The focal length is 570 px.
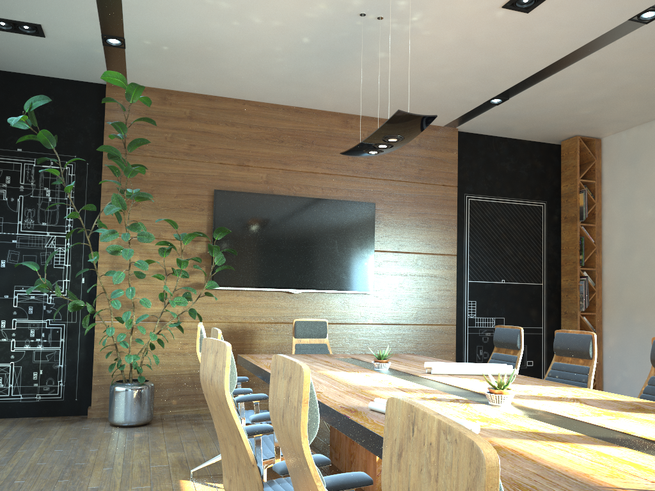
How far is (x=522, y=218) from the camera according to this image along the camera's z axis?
8.10 meters

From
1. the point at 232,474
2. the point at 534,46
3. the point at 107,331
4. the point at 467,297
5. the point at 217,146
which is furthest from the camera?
the point at 467,297

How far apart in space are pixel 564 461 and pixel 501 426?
51 cm

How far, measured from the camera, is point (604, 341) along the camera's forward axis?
25.7 ft

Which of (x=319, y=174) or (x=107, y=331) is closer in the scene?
(x=107, y=331)

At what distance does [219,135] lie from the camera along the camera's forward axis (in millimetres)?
6702

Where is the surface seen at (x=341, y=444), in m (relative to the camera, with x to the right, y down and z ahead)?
(0.11, 1.33, 4.37)

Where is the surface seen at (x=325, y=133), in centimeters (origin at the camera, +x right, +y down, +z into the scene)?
(-3, -173, 712)

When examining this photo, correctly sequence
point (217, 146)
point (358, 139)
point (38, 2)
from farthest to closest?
point (358, 139) → point (217, 146) → point (38, 2)

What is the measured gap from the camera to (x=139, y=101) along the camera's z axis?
644 cm

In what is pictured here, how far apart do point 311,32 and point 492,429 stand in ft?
13.3

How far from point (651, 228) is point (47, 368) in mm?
7376

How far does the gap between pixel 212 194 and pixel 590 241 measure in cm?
518

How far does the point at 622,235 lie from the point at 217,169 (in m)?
5.39

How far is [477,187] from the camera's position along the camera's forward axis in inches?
311

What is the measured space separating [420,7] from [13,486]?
4685 mm

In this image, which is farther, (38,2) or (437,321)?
(437,321)

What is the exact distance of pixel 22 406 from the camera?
19.7 ft

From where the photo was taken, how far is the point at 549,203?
325 inches

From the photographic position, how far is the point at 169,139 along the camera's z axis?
652cm

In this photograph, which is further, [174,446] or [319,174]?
[319,174]

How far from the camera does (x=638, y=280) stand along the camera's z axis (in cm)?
734

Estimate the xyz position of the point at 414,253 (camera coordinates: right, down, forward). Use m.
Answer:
(1.14, -0.24, 7.43)
